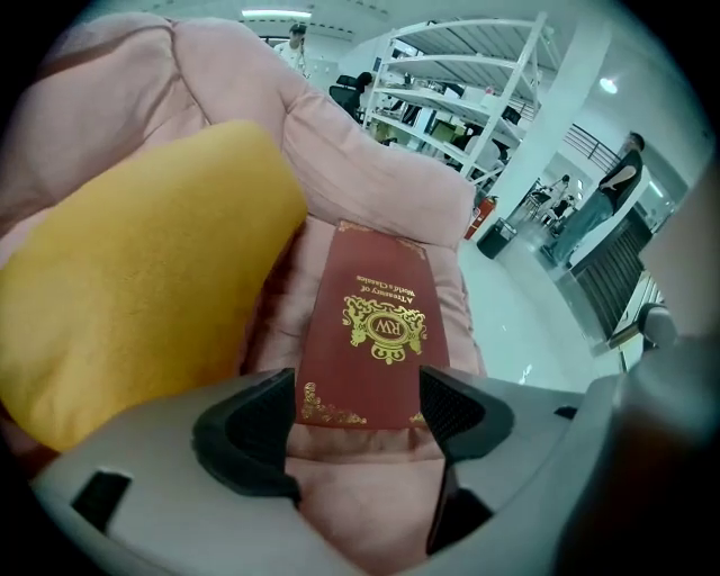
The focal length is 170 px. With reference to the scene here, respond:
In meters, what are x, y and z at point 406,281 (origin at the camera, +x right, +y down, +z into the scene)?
(0.064, -0.007, 0.229)

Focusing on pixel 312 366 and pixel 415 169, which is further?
pixel 415 169

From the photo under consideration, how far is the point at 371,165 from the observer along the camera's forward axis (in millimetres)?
238

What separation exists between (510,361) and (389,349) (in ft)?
3.752

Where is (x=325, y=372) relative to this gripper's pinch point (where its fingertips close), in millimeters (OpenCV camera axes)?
(-38, 22, 27)

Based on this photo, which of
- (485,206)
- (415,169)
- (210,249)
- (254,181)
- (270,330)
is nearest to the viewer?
(210,249)

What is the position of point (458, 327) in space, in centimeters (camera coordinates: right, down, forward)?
(17.4, 7.3, 27.2)

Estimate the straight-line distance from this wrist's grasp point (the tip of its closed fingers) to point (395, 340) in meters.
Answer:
0.072

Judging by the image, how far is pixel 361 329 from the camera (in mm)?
170

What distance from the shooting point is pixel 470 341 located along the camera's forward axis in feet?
0.864

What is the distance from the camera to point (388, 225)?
0.299 m

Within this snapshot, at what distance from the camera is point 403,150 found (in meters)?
0.250

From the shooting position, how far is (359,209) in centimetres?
27.8

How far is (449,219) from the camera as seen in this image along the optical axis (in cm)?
30.2

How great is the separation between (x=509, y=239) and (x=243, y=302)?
1.825 metres

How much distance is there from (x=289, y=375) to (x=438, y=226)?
0.339 m

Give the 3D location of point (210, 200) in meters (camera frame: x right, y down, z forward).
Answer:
(-0.100, -0.058, 0.085)

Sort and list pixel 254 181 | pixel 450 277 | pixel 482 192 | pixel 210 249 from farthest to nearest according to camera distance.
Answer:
pixel 482 192
pixel 450 277
pixel 254 181
pixel 210 249

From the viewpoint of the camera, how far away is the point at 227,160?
0.100m

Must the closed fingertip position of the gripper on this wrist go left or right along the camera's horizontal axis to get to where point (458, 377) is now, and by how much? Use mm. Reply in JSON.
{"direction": "right", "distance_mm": 32}

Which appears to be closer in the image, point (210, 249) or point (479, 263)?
point (210, 249)

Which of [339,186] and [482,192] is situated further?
[482,192]

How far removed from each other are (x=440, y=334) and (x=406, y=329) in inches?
2.07

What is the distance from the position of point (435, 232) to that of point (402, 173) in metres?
0.131

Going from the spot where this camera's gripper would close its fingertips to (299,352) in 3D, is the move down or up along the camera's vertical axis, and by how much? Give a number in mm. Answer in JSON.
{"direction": "down", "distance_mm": 30}

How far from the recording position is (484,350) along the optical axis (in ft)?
2.552

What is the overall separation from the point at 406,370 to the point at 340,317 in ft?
0.288
